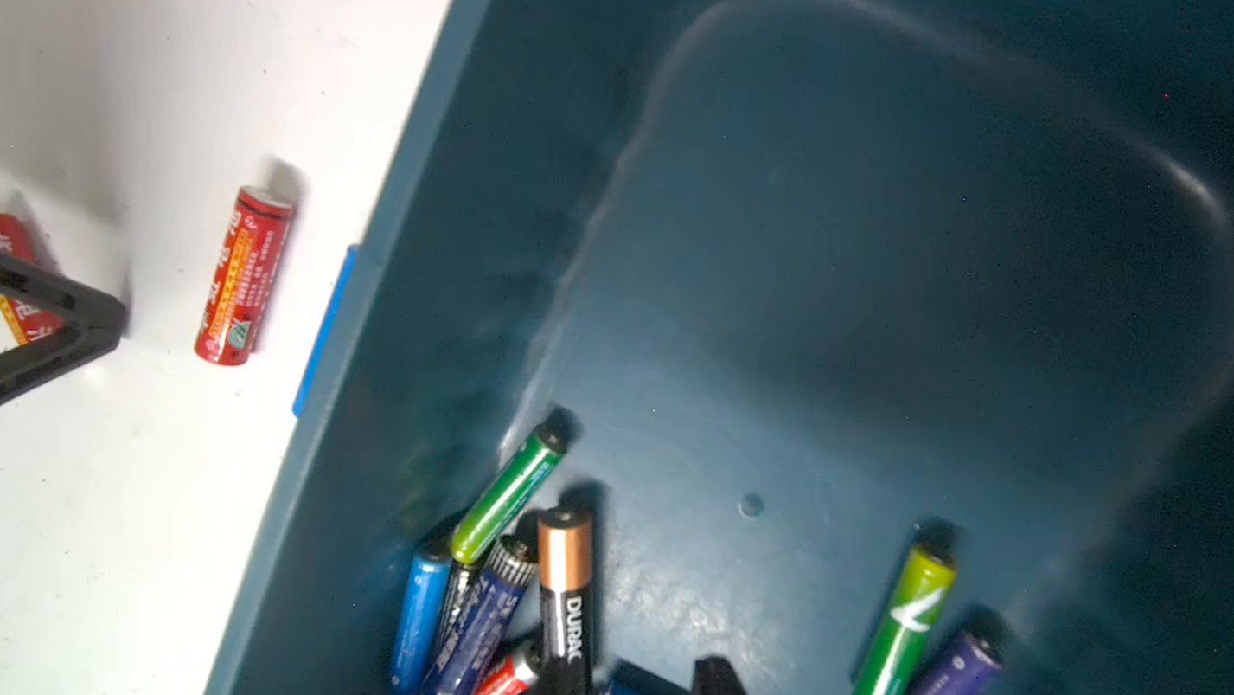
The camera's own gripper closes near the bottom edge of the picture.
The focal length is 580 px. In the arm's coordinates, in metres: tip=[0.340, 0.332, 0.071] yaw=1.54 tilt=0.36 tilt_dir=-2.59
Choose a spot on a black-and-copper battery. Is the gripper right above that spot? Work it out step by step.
Black-and-copper battery: pixel (565, 588)
Spot straight below the gripper: (670, 527)
Offset right in the picture ~ -0.026 m
Offset up in the picture ~ -0.013 m
Picture right, in the arm's axes = (cos(yaw), sin(yaw)) = (cos(1.54), sin(1.54)) = (0.031, 1.000)
Picture up, in the arm's axes = (-sin(yaw), cos(yaw)) = (-1.000, 0.031)
Move = offset right * picture right + offset up * picture up = -0.026 * (0.031, 1.000) + (-0.013) * (-1.000, 0.031) = (0.012, -0.026) m
Target = tip + move = (0.340, 0.332) + (0.012, -0.026) = (0.352, 0.306) m
Length of the move = sqrt(0.012**2 + (-0.026)**2) = 0.029 m
Lined up (within 0.02 m)? 0.029 >= 0.02, so no
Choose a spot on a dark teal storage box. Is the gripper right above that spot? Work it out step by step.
Dark teal storage box: pixel (471, 111)
Spot straight below the gripper: (670, 527)
Offset right in the picture ~ -0.027 m
Offset up in the picture ~ 0.086 m
Picture right, in the arm's axes = (cos(yaw), sin(yaw)) = (cos(1.54), sin(1.54)) = (0.031, 1.000)
Picture up, in the arm's axes = (-sin(yaw), cos(yaw)) = (-1.000, 0.031)
Move = offset right * picture right + offset up * picture up = -0.027 * (0.031, 1.000) + 0.086 * (-1.000, 0.031) = (-0.087, -0.024) m
Target = tip + move = (0.340, 0.332) + (-0.087, -0.024) = (0.253, 0.308) m
Length of the move = sqrt((-0.087)**2 + (-0.024)**2) = 0.090 m
Lined up (within 0.02 m)? 0.090 >= 0.02, so no
